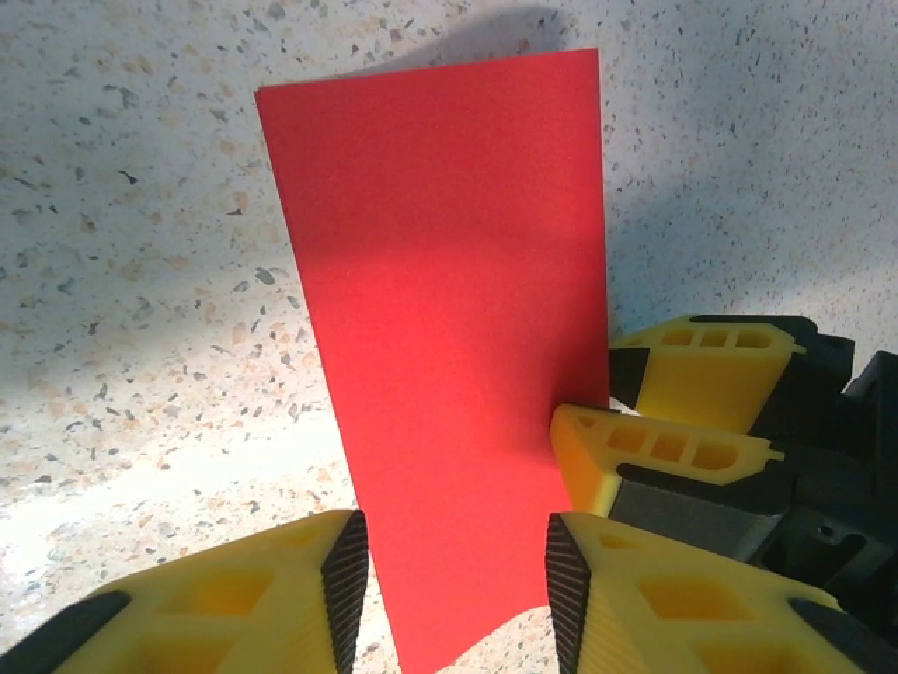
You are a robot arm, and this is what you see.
The lateral offset of the red paper at (441, 188) from the gripper fingertips is 0.5 cm to the left.
From the viewpoint of this photo, the red paper at (441, 188) is 14.6 cm away.
In the gripper frame, the vertical correction needed to align with the red paper at (441, 188) is 4.1 cm up.
